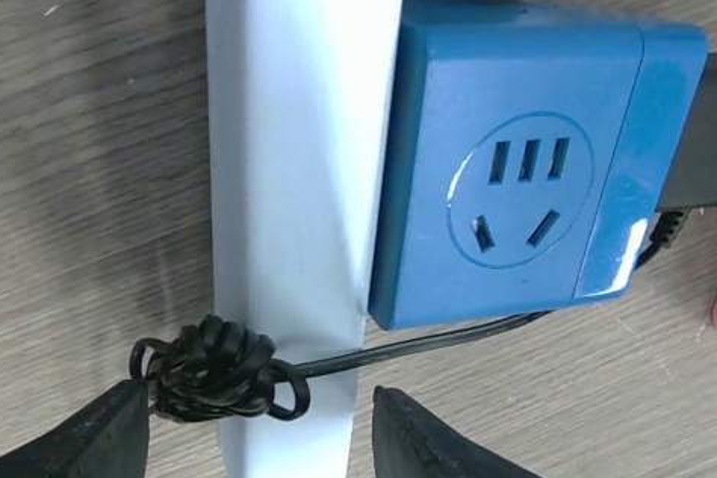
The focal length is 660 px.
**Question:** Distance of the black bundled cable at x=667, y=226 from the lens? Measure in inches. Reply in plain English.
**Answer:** The camera is 7.0 in from the black bundled cable at x=667, y=226.

